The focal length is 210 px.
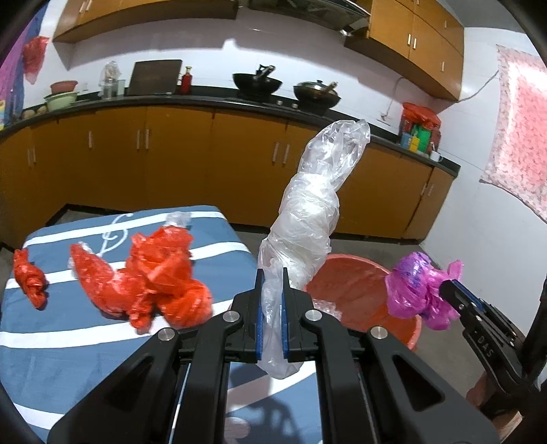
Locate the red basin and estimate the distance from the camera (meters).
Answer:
(356, 283), 0.492 meters

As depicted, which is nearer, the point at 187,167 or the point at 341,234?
the point at 187,167

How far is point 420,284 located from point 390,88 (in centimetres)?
199.4

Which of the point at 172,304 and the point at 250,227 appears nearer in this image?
the point at 172,304

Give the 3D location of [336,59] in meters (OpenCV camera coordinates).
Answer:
(0.501, -1.300, 1.259)

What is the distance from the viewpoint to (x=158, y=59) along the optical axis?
106.8cm

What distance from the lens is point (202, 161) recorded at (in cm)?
105.0

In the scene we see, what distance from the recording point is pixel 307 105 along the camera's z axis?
119.1 cm

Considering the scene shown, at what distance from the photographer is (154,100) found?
0.825 meters

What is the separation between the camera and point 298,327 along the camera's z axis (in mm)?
75

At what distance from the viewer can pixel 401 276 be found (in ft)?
0.561

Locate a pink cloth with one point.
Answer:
(523, 137)

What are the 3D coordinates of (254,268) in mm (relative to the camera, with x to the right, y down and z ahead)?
(-35, 85, 378)

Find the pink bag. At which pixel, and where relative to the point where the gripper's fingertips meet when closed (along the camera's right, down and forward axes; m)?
(415, 290), offset (0.132, 0.029, 0.025)

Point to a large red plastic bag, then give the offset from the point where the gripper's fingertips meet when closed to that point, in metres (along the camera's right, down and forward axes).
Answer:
(150, 280), offset (-0.134, 0.029, 0.066)

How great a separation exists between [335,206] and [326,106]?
51.73 inches

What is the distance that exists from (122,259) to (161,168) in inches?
34.44

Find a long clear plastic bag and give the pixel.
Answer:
(308, 212)

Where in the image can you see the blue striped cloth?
(68,342)

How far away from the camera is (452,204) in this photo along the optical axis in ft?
4.355

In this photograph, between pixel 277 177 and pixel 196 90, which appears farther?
pixel 196 90

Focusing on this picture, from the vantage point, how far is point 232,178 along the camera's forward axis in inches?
44.43

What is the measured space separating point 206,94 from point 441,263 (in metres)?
2.379
